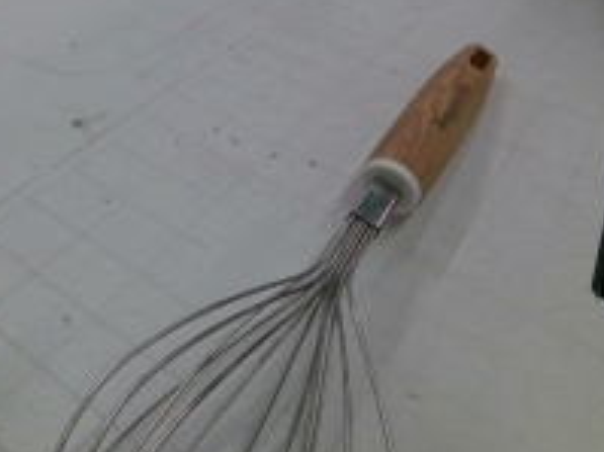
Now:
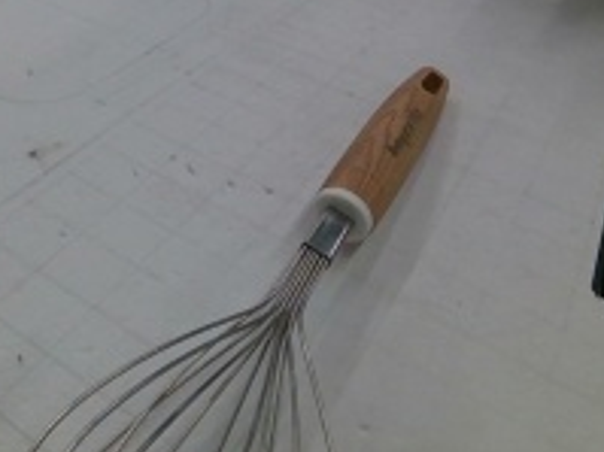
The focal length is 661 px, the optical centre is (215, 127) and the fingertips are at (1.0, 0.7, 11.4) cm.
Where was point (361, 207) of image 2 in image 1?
[410, 178]
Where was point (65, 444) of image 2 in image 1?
[113, 402]
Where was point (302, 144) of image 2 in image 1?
[346, 118]
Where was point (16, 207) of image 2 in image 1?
[61, 175]
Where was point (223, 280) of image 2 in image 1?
[268, 249]
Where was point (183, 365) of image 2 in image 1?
[230, 328]
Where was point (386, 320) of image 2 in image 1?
[434, 292]
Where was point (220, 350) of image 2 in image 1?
[267, 315]
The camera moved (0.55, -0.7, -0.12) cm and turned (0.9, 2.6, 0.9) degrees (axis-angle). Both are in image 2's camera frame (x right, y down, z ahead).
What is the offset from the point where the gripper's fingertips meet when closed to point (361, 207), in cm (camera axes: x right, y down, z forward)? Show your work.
In image 1: (410, 178)
Lens distortion: small
Without the rotation = (410, 178) rotated by (-0.9, -2.6, -0.9) degrees = (379, 185)
Disparity in y = 185 - 207 = -22 px
Pixels from centre = 185 - 127 = 58 px
Depth = (focal length * move down - pixels from centre * move ahead) / disparity = (661 * (-0.7) - 58 * (-0.12)) / (-22) = (-462.7 - (-6.96)) / (-22) = -455.74 / (-22) = 20.7 cm
Right of the camera = (x - centre x) * depth / focal length = (361 - 215) * 20.7 / 661 = 4.6 cm
Down from the camera = (y - centre y) * depth / focal length = (207 - 127) * 20.7 / 661 = 2.5 cm
From the fingertips = (right, down, depth) - fingertips = (4.6, 2.5, 20.7) - (1.0, 0.7, 11.4) = (3.6, 1.8, 9.3) cm
Would the fingertips close on that exact spot? no
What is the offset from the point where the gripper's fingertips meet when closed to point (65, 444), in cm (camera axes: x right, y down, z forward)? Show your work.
In image 1: (113, 402)
Lens distortion: small
Without the rotation = (113, 402) rotated by (-0.9, -2.6, -0.9) degrees = (86, 418)
Disparity in y = 418 - 444 = -26 px
Pixels from centre = 418 - 127 = 291 px
Depth = (focal length * move down - pixels from centre * move ahead) / disparity = (661 * (-0.7) - 291 * (-0.12)) / (-26) = (-462.7 - (-34.92)) / (-26) = -427.78 / (-26) = 16.5 cm
Right of the camera = (x - centre x) * depth / focal length = (65 - 215) * 16.5 / 661 = -3.7 cm
Down from the camera = (y - centre y) * depth / focal length = (444 - 127) * 16.5 / 661 = 7.9 cm
From the fingertips = (right, down, depth) - fingertips = (-3.7, 7.9, 16.5) - (1.0, 0.7, 11.4) = (-4.7, 7.2, 5.1) cm
Would the fingertips close on that exact spot? no
